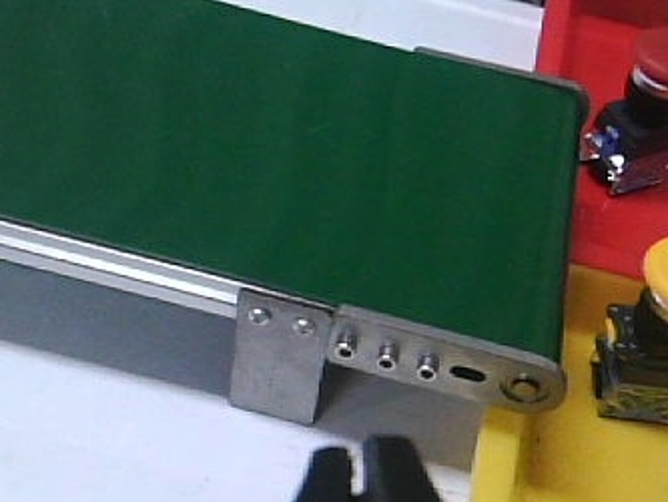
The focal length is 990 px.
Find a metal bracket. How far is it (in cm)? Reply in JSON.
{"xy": [279, 334], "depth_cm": 34.0}
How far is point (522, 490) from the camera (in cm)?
36.8
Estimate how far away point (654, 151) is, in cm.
47.1
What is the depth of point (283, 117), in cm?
38.9
